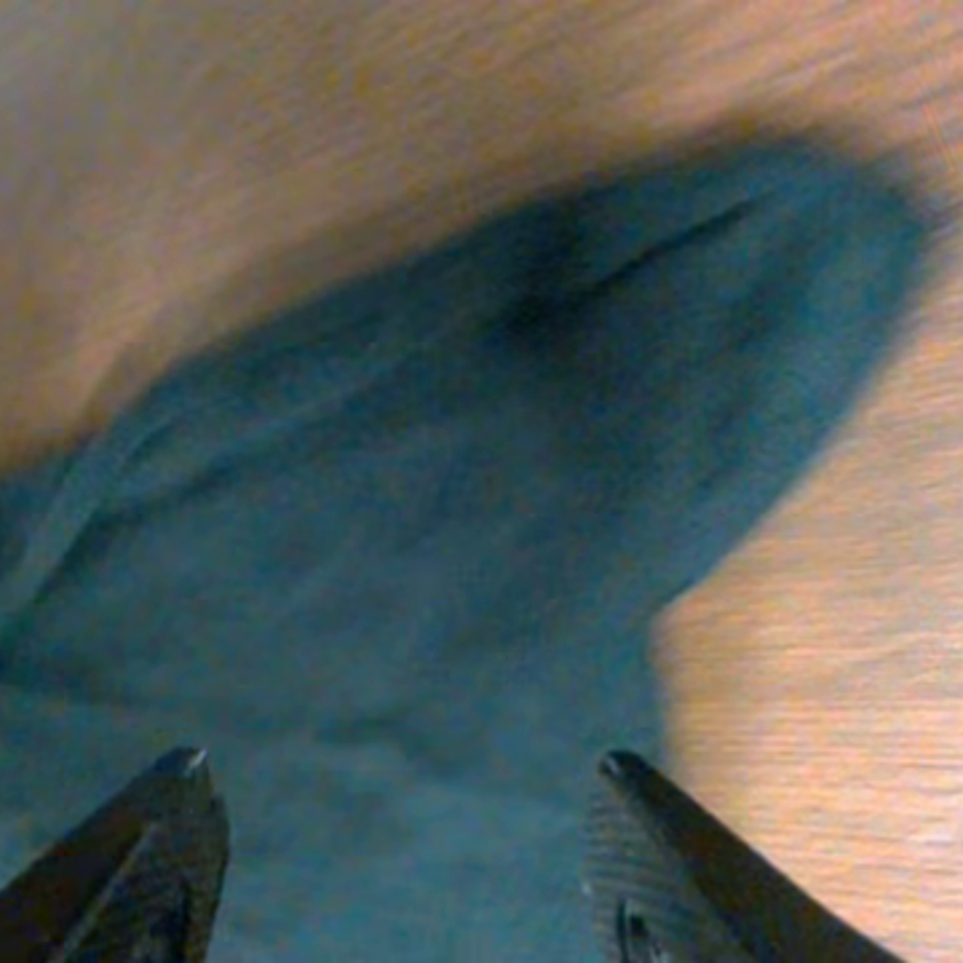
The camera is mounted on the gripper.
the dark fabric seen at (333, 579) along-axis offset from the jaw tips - 10.0 centimeters
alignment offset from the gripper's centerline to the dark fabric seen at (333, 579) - Left by 1.6 centimeters / down by 3.2 centimeters
